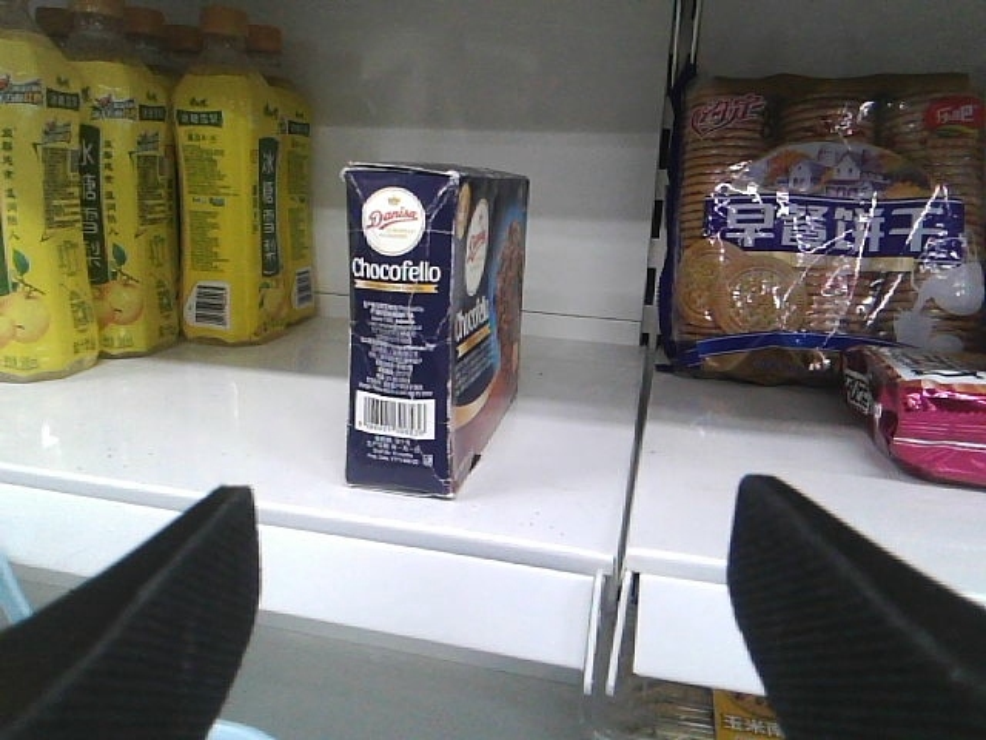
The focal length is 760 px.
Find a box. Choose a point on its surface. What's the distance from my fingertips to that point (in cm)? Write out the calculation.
Where the fingertips would meet: pixel (492, 541), depth ≈ 12.0 cm
Box: pixel (432, 324), depth ≈ 27.0 cm
Forward = object depth − fingertip depth = 27.0 − 12.0 = 15.0 cm
Right of the fingertips ≈ -2.1 cm
Down from the fingertips ≈ -4.0 cm
Distance = √(forward² + right² + down²) = √(15.0² + (-2.1)² + (-4.0)²) = 15.7 cm
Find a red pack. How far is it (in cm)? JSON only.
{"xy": [925, 409], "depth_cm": 30.0}
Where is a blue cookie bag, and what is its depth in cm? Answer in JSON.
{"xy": [817, 233], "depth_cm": 44.2}
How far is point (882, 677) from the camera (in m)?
0.08
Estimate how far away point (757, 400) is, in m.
0.43
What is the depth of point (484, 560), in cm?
25.6
